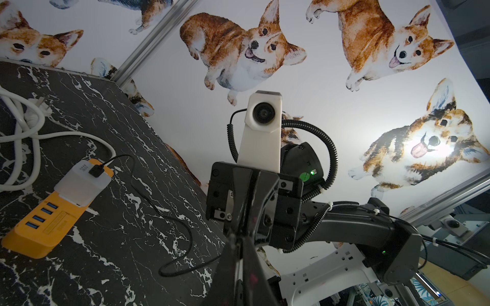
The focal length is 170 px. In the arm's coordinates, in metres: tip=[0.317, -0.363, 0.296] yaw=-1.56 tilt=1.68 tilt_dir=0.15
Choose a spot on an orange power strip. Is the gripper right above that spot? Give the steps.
Orange power strip: pixel (47, 220)
Going straight down, the gripper lands at: (240, 246)
Gap right in the picture ≈ -0.105 m
Gap up in the picture ≈ 0.119 m
Picture right, in the arm's axes = (cos(yaw), sin(yaw)) = (cos(-1.56), sin(-1.56)) = (0.011, -1.000)
Picture up, in the arm's axes = (-sin(yaw), cos(yaw)) = (1.000, 0.011)
Move = gap right * picture right + gap up * picture up = -0.105 * (0.011, -1.000) + 0.119 * (1.000, 0.011) = (0.118, 0.106) m
Target = tip + move = (0.317, -0.363) + (0.118, 0.106) = (0.435, -0.257) m
Distance to move = sqrt(0.118^2 + 0.106^2) = 0.159 m
Lined up (within 0.02 m)? 0.159 >= 0.02, so no
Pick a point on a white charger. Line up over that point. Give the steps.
White charger: pixel (82, 183)
Going straight down, the gripper lands at: (240, 246)
Gap right in the picture ≈ -0.114 m
Gap up in the picture ≈ 0.151 m
Picture right, in the arm's axes = (cos(yaw), sin(yaw)) = (cos(-1.56), sin(-1.56)) = (0.011, -1.000)
Picture up, in the arm's axes = (-sin(yaw), cos(yaw)) = (1.000, 0.011)
Move = gap right * picture right + gap up * picture up = -0.114 * (0.011, -1.000) + 0.151 * (1.000, 0.011) = (0.150, 0.116) m
Target = tip + move = (0.317, -0.363) + (0.150, 0.116) = (0.467, -0.247) m
Distance to move = sqrt(0.150^2 + 0.116^2) = 0.190 m
Lined up already (within 0.02 m)? 0.190 >= 0.02, so no
